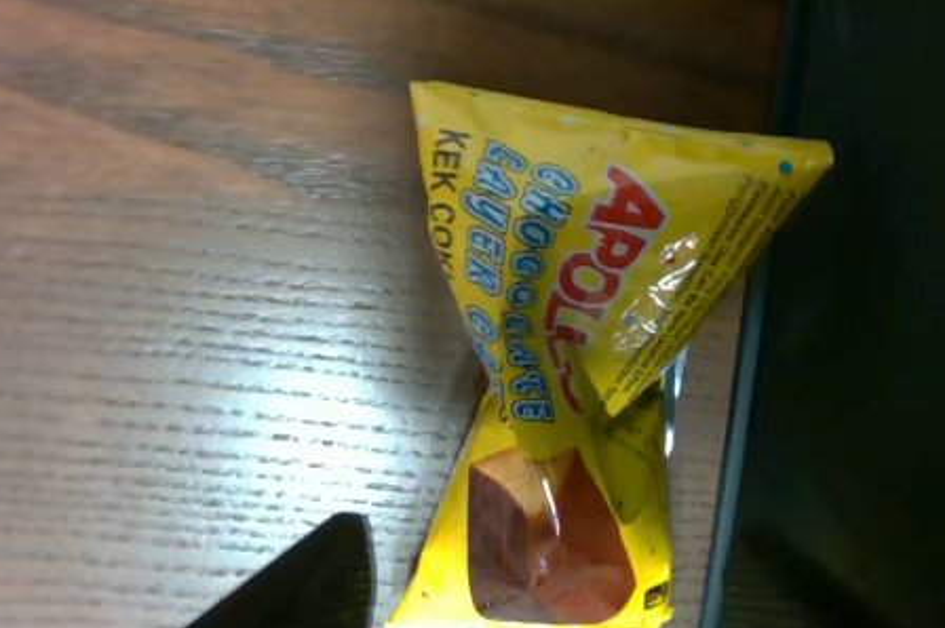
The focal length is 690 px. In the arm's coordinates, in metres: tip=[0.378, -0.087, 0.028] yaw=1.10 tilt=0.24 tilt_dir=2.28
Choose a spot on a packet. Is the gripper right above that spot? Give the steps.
Packet: pixel (604, 213)
Where the gripper would land: (536, 541)
Gap right in the picture ≈ 0.008 m
Gap up in the picture ≈ 0.047 m
Picture right, in the arm's axes = (cos(yaw), sin(yaw)) = (cos(1.10), sin(1.10)) = (0.454, 0.891)
Picture up, in the arm's axes = (-sin(yaw), cos(yaw)) = (-0.891, 0.454)
Move = gap right × picture right + gap up × picture up = 0.008 × (0.454, 0.891) + 0.047 × (-0.891, 0.454) = (-0.038, 0.028) m
Target = tip + move = (0.378, -0.087) + (-0.038, 0.028) = (0.340, -0.059) m
Distance to move = √((-0.038)² + 0.028²) = 0.047 m
Lined up (within 0.02 m)? 0.047 ≥ 0.02, so no
